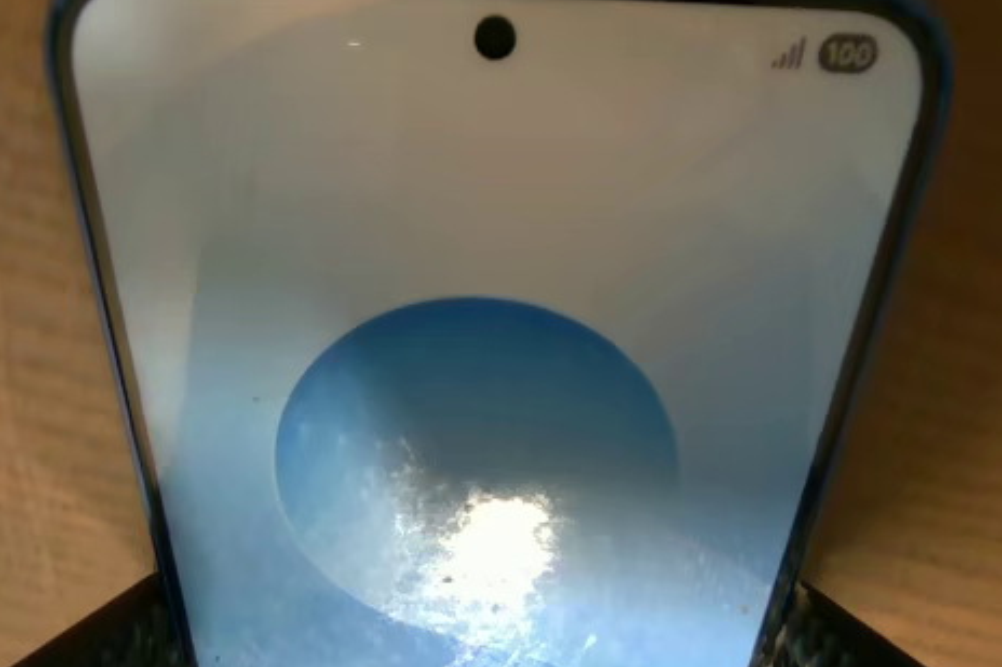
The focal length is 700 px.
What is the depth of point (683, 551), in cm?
7.9
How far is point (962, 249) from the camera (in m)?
0.071
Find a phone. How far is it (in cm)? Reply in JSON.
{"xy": [499, 216], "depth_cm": 6.3}
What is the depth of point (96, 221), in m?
0.066
